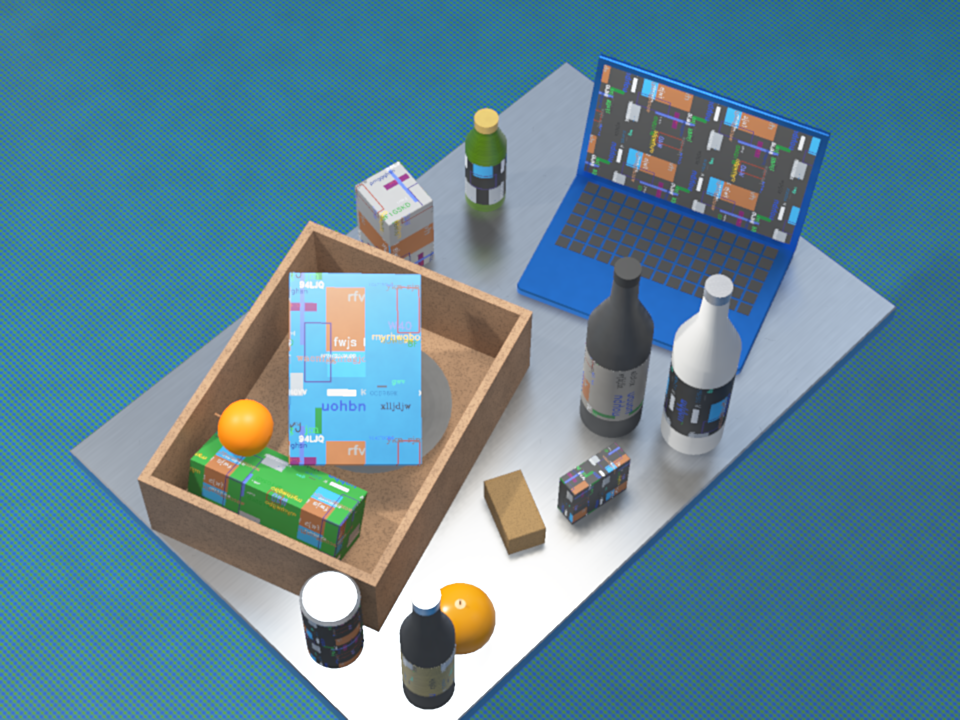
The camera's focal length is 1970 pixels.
**Question:** Quick one: depth of the can seen at (x=332, y=619)?
**Answer:** 211 centimeters.

**Question:** If I'm looking through this camera, how far away is the book seen at (x=354, y=369)?
**Answer:** 227 centimeters.

**Question:** Please report the distance between the lens and the bottle seen at (x=485, y=163).
**Answer:** 247 centimeters.

**Question:** Estimate how far from the lens point (x=364, y=190) is.
**Answer:** 242 centimeters.

**Question:** Out of point (x=750, y=617) and point (x=455, y=599), which is closer in?
**Answer:** Point (x=455, y=599).

**Question:** Is the camera more than 100 centimeters away from point (x=714, y=97)? Return a boolean.
**Answer:** True

